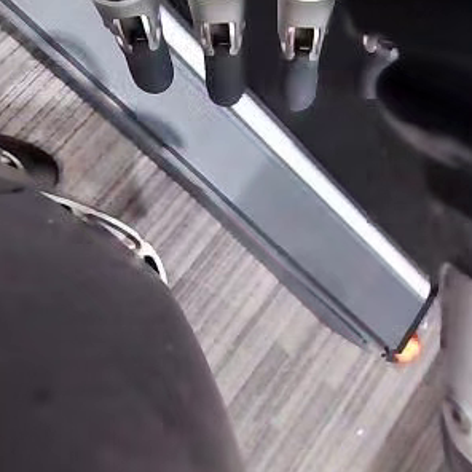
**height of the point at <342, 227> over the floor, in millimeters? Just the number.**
137

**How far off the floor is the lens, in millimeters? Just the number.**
627

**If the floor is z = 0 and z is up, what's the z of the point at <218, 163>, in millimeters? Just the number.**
136

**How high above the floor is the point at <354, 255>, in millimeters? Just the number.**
137

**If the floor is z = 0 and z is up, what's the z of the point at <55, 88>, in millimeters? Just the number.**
0

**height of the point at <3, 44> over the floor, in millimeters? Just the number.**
0

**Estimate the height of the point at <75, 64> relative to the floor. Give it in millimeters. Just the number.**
127

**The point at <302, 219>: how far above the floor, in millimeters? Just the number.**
135

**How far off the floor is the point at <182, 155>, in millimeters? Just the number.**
134

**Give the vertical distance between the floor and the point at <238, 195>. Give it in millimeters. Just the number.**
135

